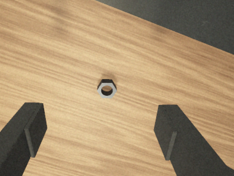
how far apart the nut located at <107, 93> and the spot at pixel <70, 132>
=> 6.7 cm
how far apart the spot at pixel <87, 172> and the spot at pixel <48, 116>
=> 9.6 cm
how far apart the spot at pixel <90, 126> and the spot at pixel <164, 91>
=> 8.7 cm
